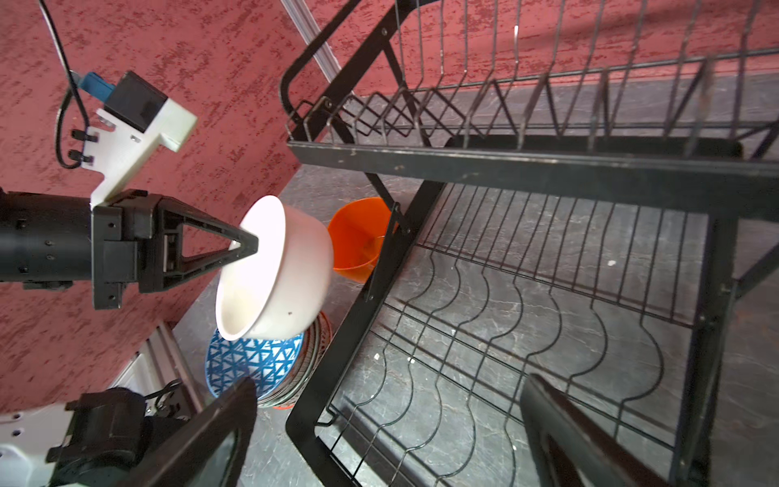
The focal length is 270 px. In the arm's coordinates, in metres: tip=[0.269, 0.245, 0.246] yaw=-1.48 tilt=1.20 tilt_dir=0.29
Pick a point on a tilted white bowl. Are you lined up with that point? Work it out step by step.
Tilted white bowl: at (290, 278)
Spot straight below the gripper: (494, 446)
Error right in the picture ≈ -0.099 m
Error up in the picture ≈ 0.089 m
Picture right, in the arm's axes = (cos(yaw), sin(yaw)) = (cos(-1.48), sin(-1.48)) = (0.091, -0.996)
Picture up, in the arm's axes = (-sin(yaw), cos(yaw)) = (0.996, 0.091)
Move = error right × picture right + error up × picture up = -0.099 × (0.091, -0.996) + 0.089 × (0.996, 0.091) = (0.080, 0.107) m
Goal = tip + move = (0.269, 0.245) + (0.080, 0.107) = (0.349, 0.352) m
Distance to move = √(0.080² + 0.107²) = 0.134 m
Lined up (within 0.02 m)? 0.134 ≥ 0.02, so no
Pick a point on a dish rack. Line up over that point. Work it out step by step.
Dish rack: at (505, 164)
Spot straight below the gripper: (494, 446)
Error right in the picture ≈ 0.059 m
Error up in the picture ≈ 0.069 m
Picture right, in the arm's axes = (cos(yaw), sin(yaw)) = (cos(-1.48), sin(-1.48)) = (0.091, -0.996)
Picture up, in the arm's axes = (-sin(yaw), cos(yaw)) = (0.996, 0.091)
Move = error right × picture right + error up × picture up = 0.059 × (0.091, -0.996) + 0.069 × (0.996, 0.091) = (0.074, -0.052) m
Goal = tip + move = (0.269, 0.245) + (0.074, -0.052) = (0.343, 0.193) m
Distance to move = √(0.074² + (-0.052)²) = 0.090 m
Lined up to begin with (within 0.02 m)? 0.090 ≥ 0.02, so no
